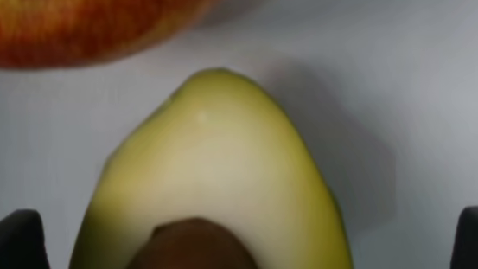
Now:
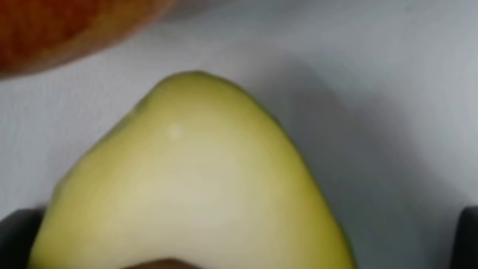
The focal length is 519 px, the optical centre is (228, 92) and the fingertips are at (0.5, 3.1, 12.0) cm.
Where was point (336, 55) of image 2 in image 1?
[334, 59]
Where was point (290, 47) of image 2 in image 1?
[295, 51]
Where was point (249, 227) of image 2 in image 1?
[260, 194]
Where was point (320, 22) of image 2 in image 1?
[320, 31]
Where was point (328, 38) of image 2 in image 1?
[327, 44]
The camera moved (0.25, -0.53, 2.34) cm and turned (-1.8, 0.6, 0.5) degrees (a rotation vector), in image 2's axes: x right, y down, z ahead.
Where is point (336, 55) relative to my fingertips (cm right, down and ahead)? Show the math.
In image 1: (334, 59)
Lens distortion: small, but the parallax is too slight for a reliable depth
Estimated depth ~ 12.2 cm
Right of the camera = (x - centre x) * depth / focal length = (336 - 228) * 12.2 / 519 = 2.5 cm
Down from the camera = (y - centre y) * depth / focal length = (55 - 92) * 12.2 / 519 = -0.9 cm
From the fingertips = (right, down, depth) - fingertips = (2.5, -0.9, 12.2) - (0.5, 3.1, 12.0) = (2.0, -4.0, 0.2) cm
Between the fingers? no
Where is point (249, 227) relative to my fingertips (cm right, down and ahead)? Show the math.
In image 1: (260, 194)
Lens distortion: small
Without the rotation = (260, 194) rotated by (1.8, -0.6, -0.5) degrees = (255, 177)
Parallax in y = 177 - 227 = -50 px
Pixels from centre = 177 - 92 = 85 px
Depth = (focal length * move down - pixels from centre * move ahead) / parallax = (519 * (-0.53) - 85 * 2.34) / (-50) = (-275.07 - 198.9) / (-50) = -473.97 / (-50) = 9.5 cm
Right of the camera = (x - centre x) * depth / focal length = (249 - 228) * 9.5 / 519 = 0.4 cm
Down from the camera = (y - centre y) * depth / focal length = (227 - 92) * 9.5 / 519 = 2.5 cm
From the fingertips = (right, down, depth) - fingertips = (0.4, 2.5, 9.5) - (0.5, 3.1, 12.0) = (-0.1, -0.6, -2.5) cm
Between the fingers? maybe
